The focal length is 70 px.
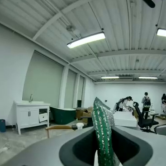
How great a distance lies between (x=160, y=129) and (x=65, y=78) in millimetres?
3531

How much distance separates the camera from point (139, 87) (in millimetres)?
3639

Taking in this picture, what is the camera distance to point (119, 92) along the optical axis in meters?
4.323

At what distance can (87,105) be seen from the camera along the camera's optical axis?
4695 millimetres

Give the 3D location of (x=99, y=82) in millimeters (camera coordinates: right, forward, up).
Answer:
(1185, 4838, 49)

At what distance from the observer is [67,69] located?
139.00 inches

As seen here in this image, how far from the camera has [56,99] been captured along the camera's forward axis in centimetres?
305.6

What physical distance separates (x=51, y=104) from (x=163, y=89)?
22.329ft

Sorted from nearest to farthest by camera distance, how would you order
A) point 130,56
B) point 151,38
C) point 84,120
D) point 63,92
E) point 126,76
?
point 151,38 → point 130,56 → point 84,120 → point 63,92 → point 126,76

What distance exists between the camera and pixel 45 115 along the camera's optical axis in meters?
1.997

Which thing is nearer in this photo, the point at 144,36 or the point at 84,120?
the point at 144,36

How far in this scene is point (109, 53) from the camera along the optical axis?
7.817 ft

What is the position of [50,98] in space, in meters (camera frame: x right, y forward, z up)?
(-1.371, 2.822, -0.596)

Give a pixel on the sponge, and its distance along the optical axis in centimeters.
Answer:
(104,146), 6.4 centimeters

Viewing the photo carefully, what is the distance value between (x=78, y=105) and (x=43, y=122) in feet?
9.113

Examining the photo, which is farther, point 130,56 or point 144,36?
point 130,56

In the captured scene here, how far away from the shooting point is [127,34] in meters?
1.465

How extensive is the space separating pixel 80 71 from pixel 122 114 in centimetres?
340.0
